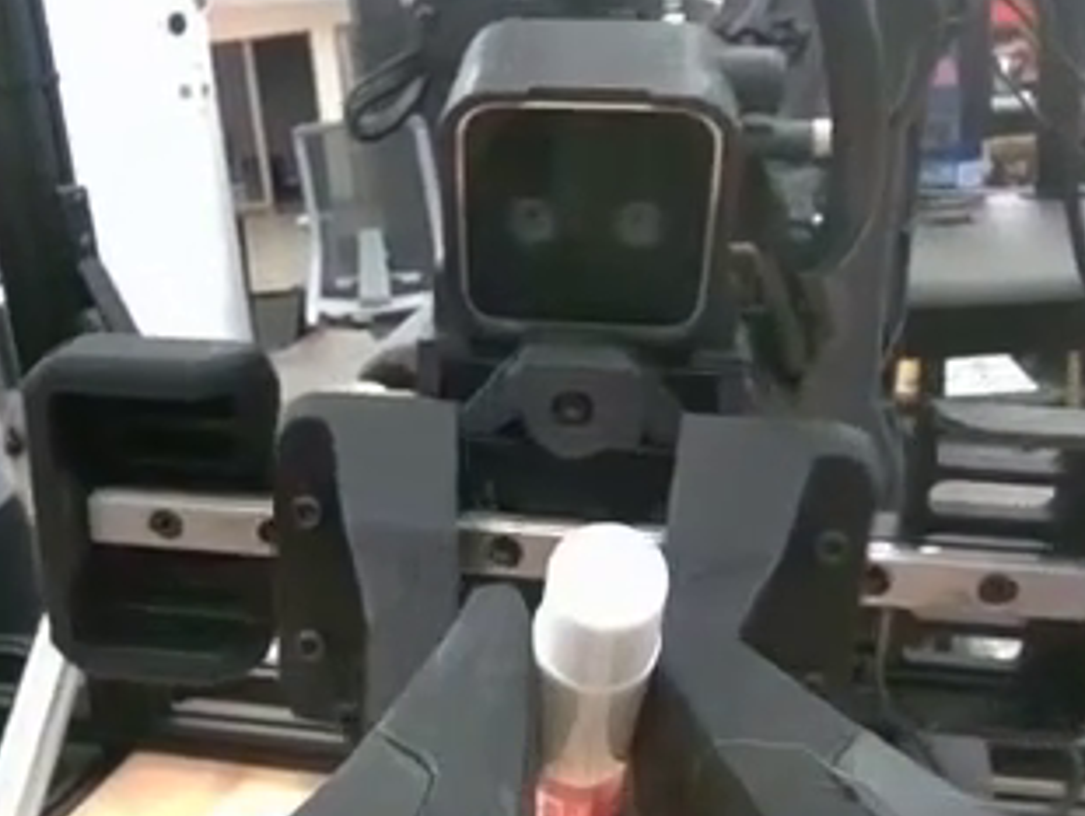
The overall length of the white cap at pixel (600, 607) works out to 1.3 cm.
